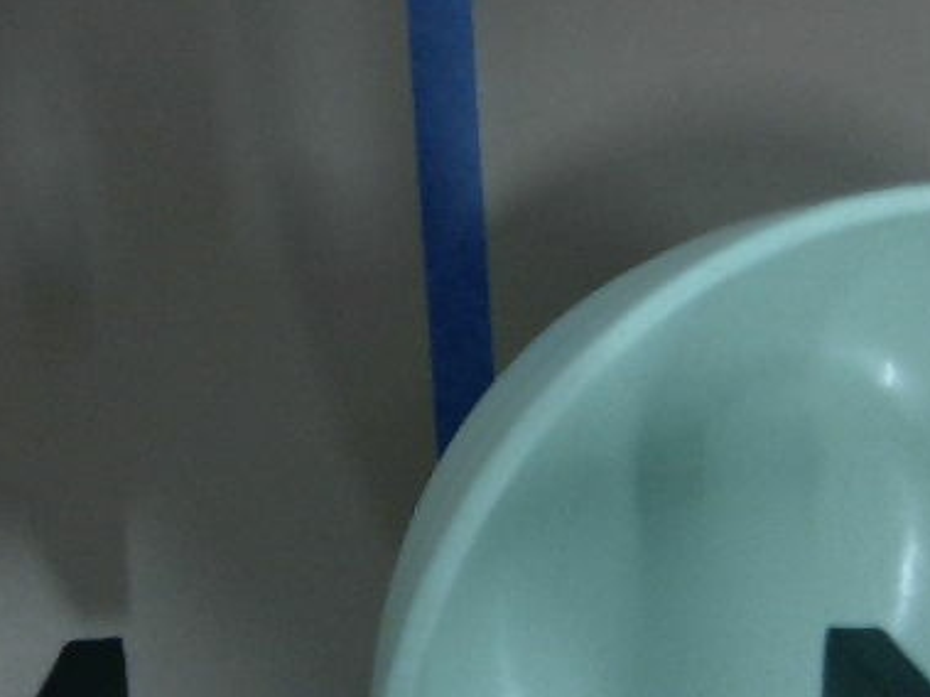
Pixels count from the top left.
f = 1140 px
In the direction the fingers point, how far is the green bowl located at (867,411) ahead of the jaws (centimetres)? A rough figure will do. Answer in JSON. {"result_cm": 2}
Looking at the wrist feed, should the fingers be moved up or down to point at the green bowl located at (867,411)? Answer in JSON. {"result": "up"}
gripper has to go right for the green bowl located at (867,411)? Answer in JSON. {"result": true}
